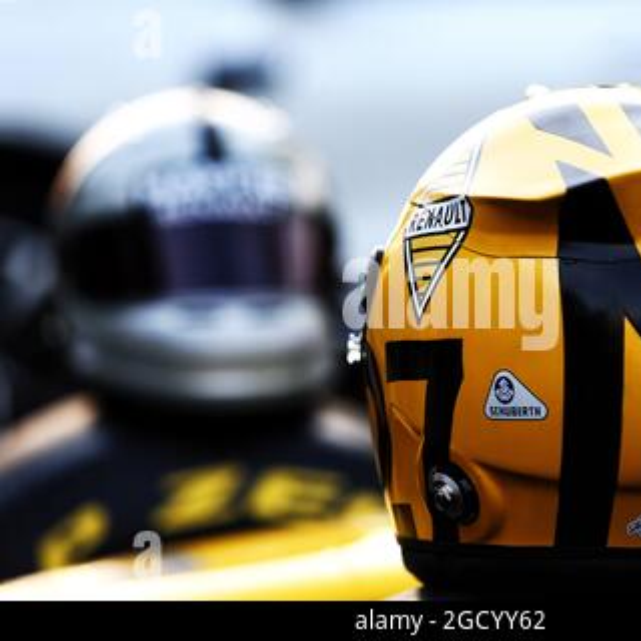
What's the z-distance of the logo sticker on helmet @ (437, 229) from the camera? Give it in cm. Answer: 124.6 cm.
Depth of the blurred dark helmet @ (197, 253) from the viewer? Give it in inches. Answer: 87.9 in.
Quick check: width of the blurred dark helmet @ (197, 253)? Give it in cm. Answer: 25.5 cm.
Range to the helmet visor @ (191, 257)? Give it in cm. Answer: 223.5 cm.
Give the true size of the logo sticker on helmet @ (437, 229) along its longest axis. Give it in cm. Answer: 9.2 cm.
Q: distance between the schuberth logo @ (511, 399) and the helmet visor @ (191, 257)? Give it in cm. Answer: 106.5 cm.
